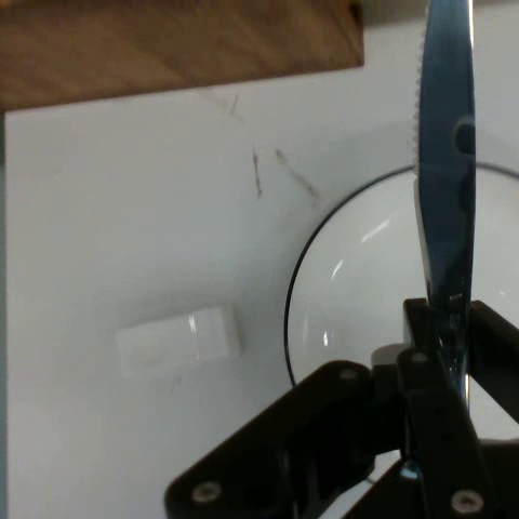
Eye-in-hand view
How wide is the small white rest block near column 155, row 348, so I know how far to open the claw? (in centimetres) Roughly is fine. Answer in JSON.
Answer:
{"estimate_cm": 3}
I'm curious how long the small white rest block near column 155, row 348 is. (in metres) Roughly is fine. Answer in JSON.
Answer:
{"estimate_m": 0.07}
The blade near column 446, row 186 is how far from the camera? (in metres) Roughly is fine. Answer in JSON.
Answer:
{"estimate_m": 0.17}
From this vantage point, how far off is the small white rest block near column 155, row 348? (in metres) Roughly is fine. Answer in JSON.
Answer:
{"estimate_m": 0.40}
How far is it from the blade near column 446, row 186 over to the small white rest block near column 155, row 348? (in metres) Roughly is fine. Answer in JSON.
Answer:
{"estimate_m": 0.28}
